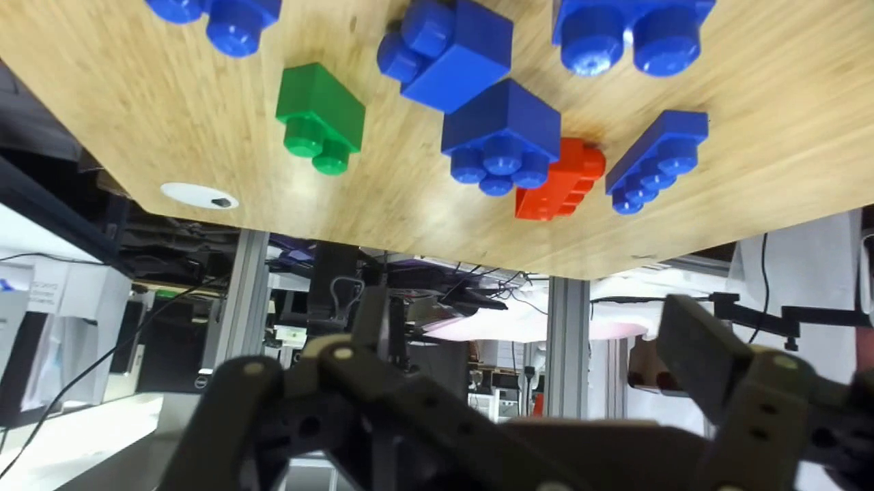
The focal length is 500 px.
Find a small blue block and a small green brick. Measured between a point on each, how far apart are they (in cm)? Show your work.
Small blue block: pixel (659, 157), depth ≈ 35.7 cm
Small green brick: pixel (319, 111), depth ≈ 32.9 cm
Gap across the image ≈ 23.7 cm
Depth gap = 35.7 - 32.9 = 2.8 cm
Total distance = √(gap across the image² + depth gap²) = √(23.7² + 2.8²) = 23.9 cm
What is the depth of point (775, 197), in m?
0.483
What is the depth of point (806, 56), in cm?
28.3
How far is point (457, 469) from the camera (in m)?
0.078
